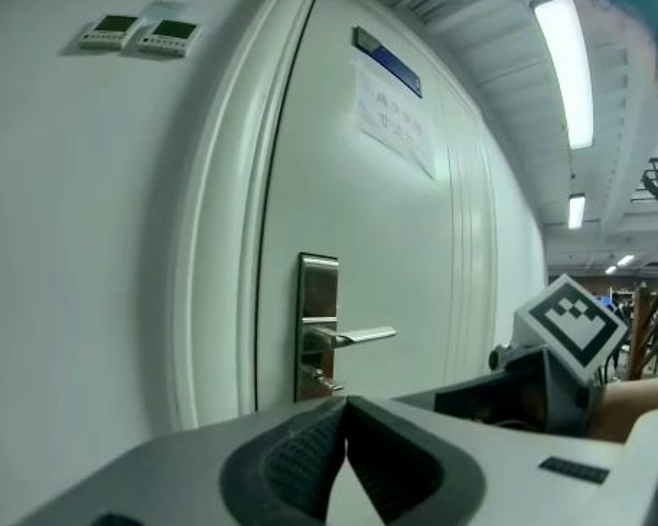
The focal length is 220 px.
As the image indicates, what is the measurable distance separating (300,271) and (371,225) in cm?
18.8

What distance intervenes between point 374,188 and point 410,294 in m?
0.258

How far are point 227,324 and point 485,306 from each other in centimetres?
93.8

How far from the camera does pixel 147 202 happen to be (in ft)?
0.761

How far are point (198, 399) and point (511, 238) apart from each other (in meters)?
1.575

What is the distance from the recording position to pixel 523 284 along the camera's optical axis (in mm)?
1227

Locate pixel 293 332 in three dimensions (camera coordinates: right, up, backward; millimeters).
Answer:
(-56, -107, -325)

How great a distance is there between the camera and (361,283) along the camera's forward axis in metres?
0.411

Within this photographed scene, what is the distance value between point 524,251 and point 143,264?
2.041m

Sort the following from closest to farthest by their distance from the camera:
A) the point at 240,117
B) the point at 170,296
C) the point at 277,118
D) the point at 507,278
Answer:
the point at 170,296 < the point at 240,117 < the point at 277,118 < the point at 507,278

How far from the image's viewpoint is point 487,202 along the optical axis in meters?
0.859

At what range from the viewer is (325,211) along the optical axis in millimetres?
380

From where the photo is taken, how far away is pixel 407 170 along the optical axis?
52.4 centimetres

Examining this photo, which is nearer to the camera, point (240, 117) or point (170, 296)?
point (170, 296)

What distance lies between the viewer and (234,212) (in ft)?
0.944

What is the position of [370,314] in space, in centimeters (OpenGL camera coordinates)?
(8.1, -10.2, -41.6)

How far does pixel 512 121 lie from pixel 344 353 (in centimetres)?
229.8

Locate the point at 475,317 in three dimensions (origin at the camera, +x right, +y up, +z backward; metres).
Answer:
(0.556, -0.196, -0.705)

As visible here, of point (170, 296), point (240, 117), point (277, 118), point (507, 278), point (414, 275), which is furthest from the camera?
point (507, 278)

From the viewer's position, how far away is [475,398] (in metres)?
0.105

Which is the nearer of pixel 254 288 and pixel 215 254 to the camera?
pixel 215 254

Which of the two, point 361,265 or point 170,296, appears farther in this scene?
point 361,265

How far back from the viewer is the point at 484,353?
2.470ft
